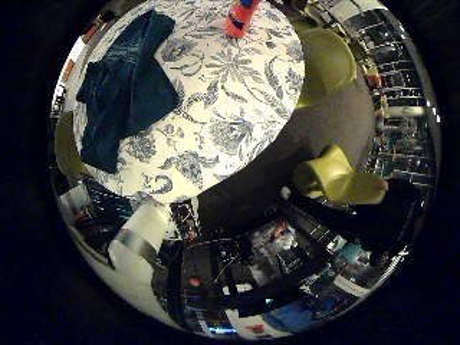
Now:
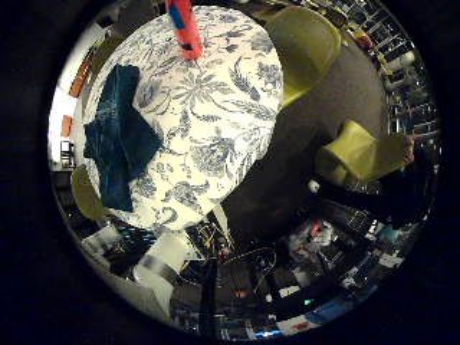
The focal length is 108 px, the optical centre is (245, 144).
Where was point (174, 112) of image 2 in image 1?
[203, 79]
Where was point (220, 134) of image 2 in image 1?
[243, 116]
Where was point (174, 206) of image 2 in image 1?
[172, 175]
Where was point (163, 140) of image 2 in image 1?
[182, 102]
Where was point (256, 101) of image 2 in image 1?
[279, 99]
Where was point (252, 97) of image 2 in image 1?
[277, 94]
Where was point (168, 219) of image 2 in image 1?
[159, 189]
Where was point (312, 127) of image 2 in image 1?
[299, 138]
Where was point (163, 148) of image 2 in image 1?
[179, 111]
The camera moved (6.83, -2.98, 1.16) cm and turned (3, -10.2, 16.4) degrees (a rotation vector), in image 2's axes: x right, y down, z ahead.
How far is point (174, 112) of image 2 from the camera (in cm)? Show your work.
Match in image 1: (203, 79)
Lens distortion: too large to triangulate
Depth by eye ≈ 19.9 cm
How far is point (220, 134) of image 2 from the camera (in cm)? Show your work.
Match in image 1: (243, 116)
Lens distortion: small
Corrected for the turn = (243, 116) rotated by (-3, 10.2, -16.4) degrees = (255, 121)
Disparity in x = 255 - 220 = 35 px
Pixels from centre = 255 - 245 = 10 px
Depth = (focal length * move right - pixels from centre * move ahead) / disparity = (108 * 6.83 - 10 * 1.16) / 35 = (737.64 - 11.6) / 35 = 726.04 / 35 = 20.7 cm
